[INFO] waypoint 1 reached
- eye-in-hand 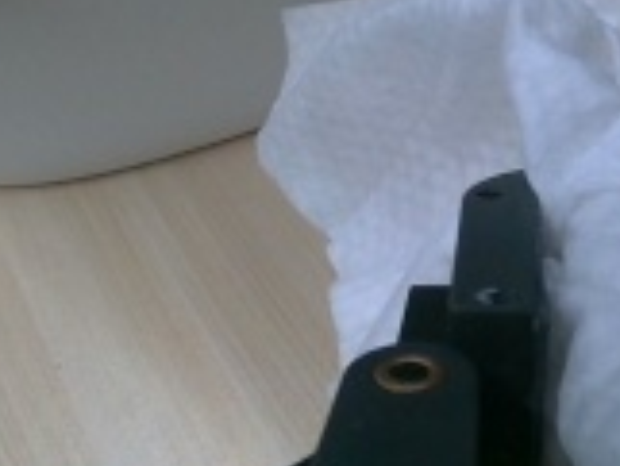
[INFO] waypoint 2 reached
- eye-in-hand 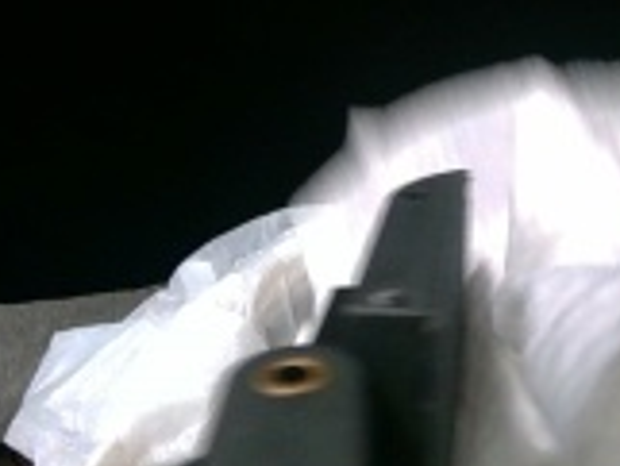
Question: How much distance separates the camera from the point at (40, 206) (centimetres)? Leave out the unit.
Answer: 117.9

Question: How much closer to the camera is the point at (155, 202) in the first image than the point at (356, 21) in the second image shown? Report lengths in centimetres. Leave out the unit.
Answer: 75.8

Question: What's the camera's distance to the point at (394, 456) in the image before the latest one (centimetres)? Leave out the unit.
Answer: 6.2

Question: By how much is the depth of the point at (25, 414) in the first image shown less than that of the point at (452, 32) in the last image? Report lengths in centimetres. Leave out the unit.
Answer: 80.0

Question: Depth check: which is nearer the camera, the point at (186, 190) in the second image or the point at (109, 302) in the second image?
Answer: point at (186, 190) in the second image

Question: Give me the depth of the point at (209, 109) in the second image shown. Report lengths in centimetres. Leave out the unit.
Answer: 108.3

